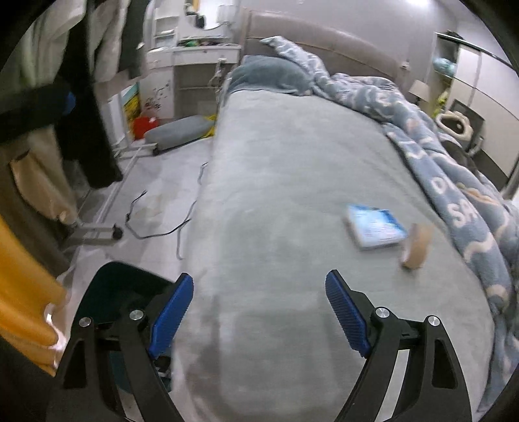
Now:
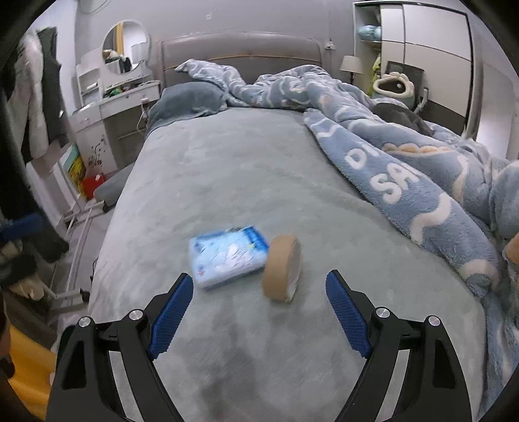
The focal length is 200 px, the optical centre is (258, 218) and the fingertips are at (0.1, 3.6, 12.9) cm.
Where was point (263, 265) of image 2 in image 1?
[399, 241]
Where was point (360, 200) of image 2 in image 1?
[438, 217]
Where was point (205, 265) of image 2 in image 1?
[368, 229]
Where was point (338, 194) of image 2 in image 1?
[427, 208]
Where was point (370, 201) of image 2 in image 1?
[444, 220]
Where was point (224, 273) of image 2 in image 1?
[381, 239]
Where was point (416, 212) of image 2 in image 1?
[472, 239]
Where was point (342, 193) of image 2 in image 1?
[429, 208]
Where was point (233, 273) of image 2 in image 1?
[384, 241]
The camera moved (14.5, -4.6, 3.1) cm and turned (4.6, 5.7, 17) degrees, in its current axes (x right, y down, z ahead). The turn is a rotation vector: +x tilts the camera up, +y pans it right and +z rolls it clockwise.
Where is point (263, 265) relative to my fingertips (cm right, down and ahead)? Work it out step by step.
Same point in image 1: (399, 241)
Lens distortion: too large to triangulate
Estimated depth ≈ 17.3 cm
Right of the camera = (x - centre x) · depth / focal length = (263 - 258) · 17.3 / 200 = 0.4 cm
Down from the camera = (y - centre y) · depth / focal length = (265 - 218) · 17.3 / 200 = 4.1 cm
From the fingertips = (right, down, depth) - fingertips = (0.4, 4.1, 17.3) - (0.1, 3.6, 12.9) = (0.3, 0.5, 4.4) cm
Would closing now pinch that exact spot? no
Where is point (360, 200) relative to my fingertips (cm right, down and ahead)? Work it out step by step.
Same point in image 1: (438, 217)
Lens distortion: too large to triangulate
Estimated depth ≈ 25.0 cm
Right of the camera ≈ 14.0 cm
Down from the camera ≈ -2.6 cm
From the fingertips = (right, down, depth) - fingertips = (14.0, -2.6, 25.0) - (0.1, 3.6, 12.9) = (13.9, -6.2, 12.1) cm
Would closing now pinch that exact spot? no
